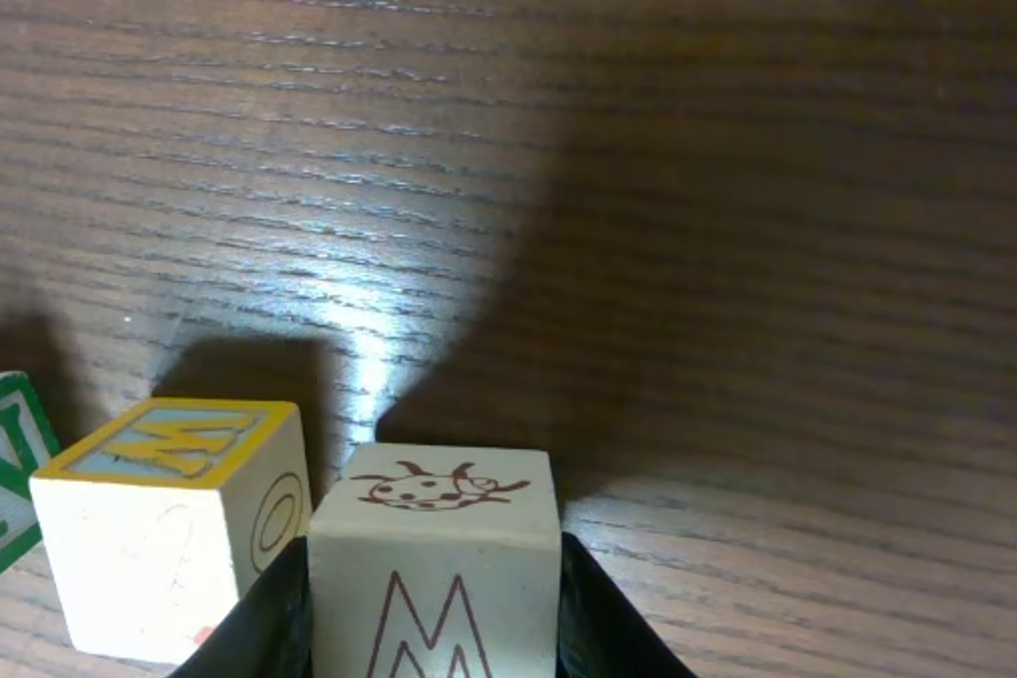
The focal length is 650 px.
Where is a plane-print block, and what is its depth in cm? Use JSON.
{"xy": [173, 498], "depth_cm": 8.6}
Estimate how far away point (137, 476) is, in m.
0.09
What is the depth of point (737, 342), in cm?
9.4
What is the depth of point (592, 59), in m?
0.09
